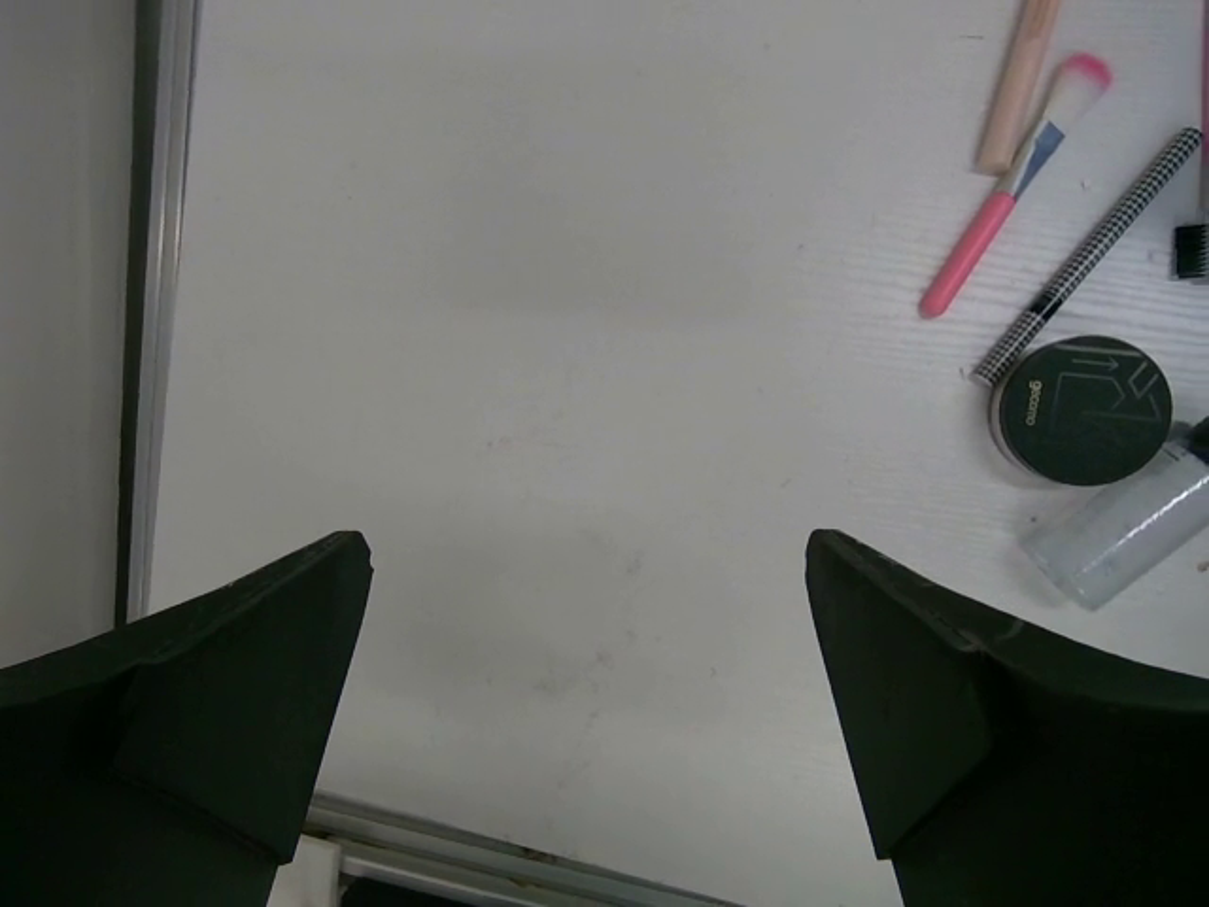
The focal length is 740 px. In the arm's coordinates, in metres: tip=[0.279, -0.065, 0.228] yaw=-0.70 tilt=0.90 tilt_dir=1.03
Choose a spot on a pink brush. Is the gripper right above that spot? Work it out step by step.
Pink brush: pixel (1085, 76)
Where the gripper would land: (689, 491)
Gap right in the image ≈ 0.173 m
Gap up in the image ≈ 0.178 m
Image right, in the arm's axes = (cos(yaw), sin(yaw)) = (cos(-0.70), sin(-0.70)) = (0.765, -0.644)
Image up, in the arm's axes = (-sin(yaw), cos(yaw)) = (0.644, 0.765)
Move = gap right × image right + gap up × image up = 0.173 × (0.765, -0.644) + 0.178 × (0.644, 0.765) = (0.247, 0.025) m
Goal = tip + move = (0.279, -0.065) + (0.247, 0.025) = (0.526, -0.040) m
Length of the move = √(0.247² + 0.025²) = 0.248 m
Lined up (within 0.02 m)? 0.248 ≥ 0.02, so no
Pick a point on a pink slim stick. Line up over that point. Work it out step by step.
Pink slim stick: pixel (979, 235)
Where the gripper would land: (689, 491)
Gap right in the image ≈ 0.131 m
Gap up in the image ≈ 0.113 m
Image right, in the arm's axes = (cos(yaw), sin(yaw)) = (cos(-0.70), sin(-0.70)) = (0.765, -0.644)
Image up, in the arm's axes = (-sin(yaw), cos(yaw)) = (0.644, 0.765)
Move = gap right × image right + gap up × image up = 0.131 × (0.765, -0.644) + 0.113 × (0.644, 0.765) = (0.173, 0.002) m
Goal = tip + move = (0.279, -0.065) + (0.173, 0.002) = (0.452, -0.063) m
Length of the move = √(0.173² + 0.002²) = 0.173 m
Already lined up (within 0.02 m)? 0.173 ≥ 0.02, so no
